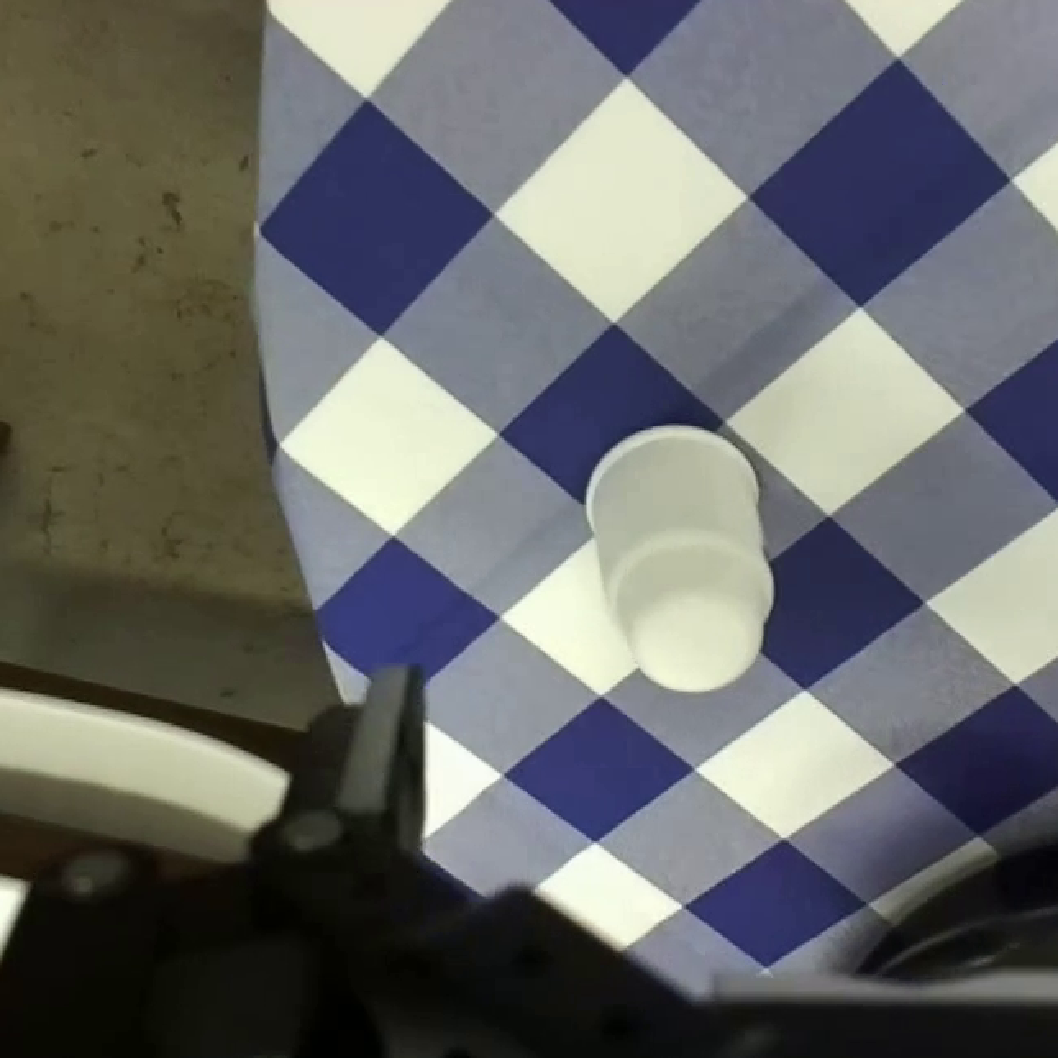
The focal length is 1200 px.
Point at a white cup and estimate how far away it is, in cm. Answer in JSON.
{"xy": [671, 486], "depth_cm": 30.1}
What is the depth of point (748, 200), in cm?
29.6
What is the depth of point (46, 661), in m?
1.305
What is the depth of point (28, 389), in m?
1.136
